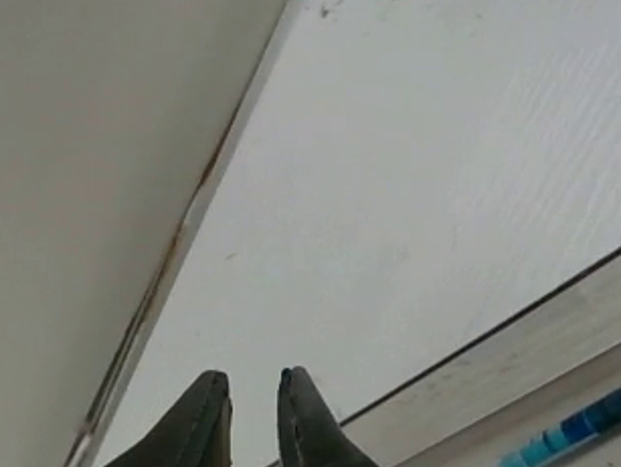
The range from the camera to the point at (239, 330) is thirty-nine centimetres.
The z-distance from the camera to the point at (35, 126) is forty-one centimetres.
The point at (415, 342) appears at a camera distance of thirty-one centimetres.
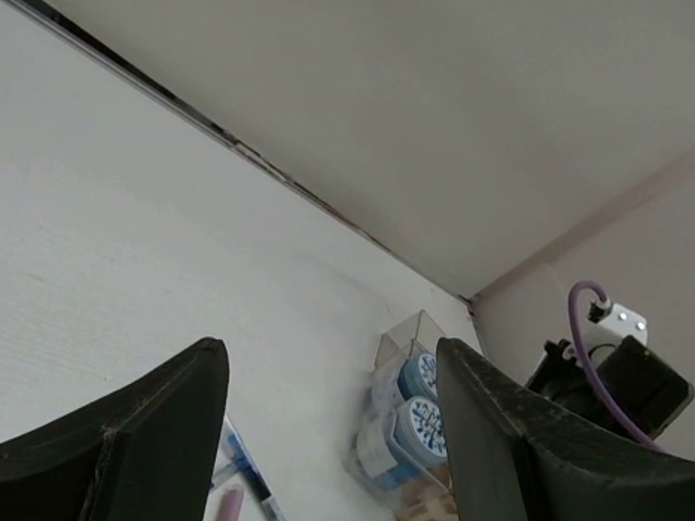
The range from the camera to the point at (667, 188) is ninety-two centimetres.
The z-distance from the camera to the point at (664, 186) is ninety-two centimetres.
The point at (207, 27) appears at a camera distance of sixty centimetres.
